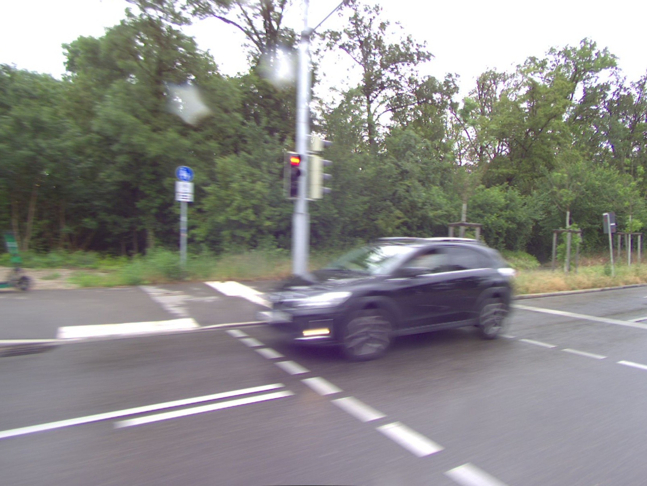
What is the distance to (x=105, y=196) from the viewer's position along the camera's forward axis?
54.6 ft

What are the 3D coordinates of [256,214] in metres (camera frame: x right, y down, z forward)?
(-2.53, -1.04, 15.13)

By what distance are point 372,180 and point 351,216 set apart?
1903 millimetres

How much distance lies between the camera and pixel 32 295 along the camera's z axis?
318 inches

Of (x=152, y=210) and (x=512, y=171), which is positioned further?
(x=512, y=171)

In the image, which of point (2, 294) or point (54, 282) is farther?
point (54, 282)

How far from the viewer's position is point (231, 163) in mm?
14569

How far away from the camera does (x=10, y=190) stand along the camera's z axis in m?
14.4

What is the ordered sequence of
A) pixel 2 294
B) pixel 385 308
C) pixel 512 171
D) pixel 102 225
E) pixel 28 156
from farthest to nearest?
pixel 512 171 > pixel 102 225 > pixel 28 156 > pixel 2 294 > pixel 385 308

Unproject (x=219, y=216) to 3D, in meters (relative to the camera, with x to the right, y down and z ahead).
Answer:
(-3.65, -0.89, 13.91)

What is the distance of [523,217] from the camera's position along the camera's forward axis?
82.1 ft

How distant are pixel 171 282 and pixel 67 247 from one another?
8031 mm

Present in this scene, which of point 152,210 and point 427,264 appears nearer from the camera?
point 427,264

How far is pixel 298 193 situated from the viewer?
8651 millimetres

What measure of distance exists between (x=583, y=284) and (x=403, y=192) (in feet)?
28.4

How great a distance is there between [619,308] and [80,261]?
15.6 m

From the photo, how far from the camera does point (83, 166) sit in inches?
640

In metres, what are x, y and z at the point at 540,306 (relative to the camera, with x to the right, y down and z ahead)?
(5.16, 1.45, 9.59)

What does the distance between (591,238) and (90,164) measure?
111ft

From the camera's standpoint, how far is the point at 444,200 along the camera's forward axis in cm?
2420

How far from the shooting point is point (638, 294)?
1230 cm

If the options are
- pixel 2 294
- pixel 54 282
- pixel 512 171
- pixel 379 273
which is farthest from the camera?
pixel 512 171

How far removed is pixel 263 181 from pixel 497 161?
2496cm
